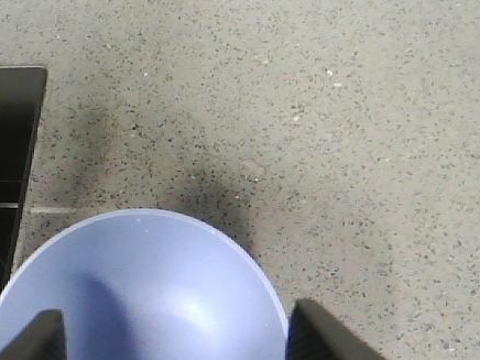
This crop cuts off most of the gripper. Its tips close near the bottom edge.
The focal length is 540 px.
* **the light blue bowl at (x=176, y=325) distance along gripper axis:** 6.6 inches
